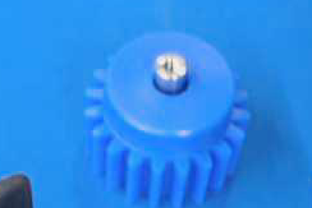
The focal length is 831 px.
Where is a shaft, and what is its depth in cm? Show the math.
Position in the image: (168, 72)
Edge pixels: (153, 73), (188, 73)
Apparent size = 188 - 153 = 35 px
Actual size ~ 1.3 cm
Distance = focal length * actual size / apparent size = 831 * 1.3 / 35 = 30.9 cm
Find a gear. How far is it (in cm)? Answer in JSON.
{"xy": [165, 125], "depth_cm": 29.9}
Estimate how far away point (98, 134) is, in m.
0.310
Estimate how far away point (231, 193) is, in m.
0.335
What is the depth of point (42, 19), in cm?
37.5
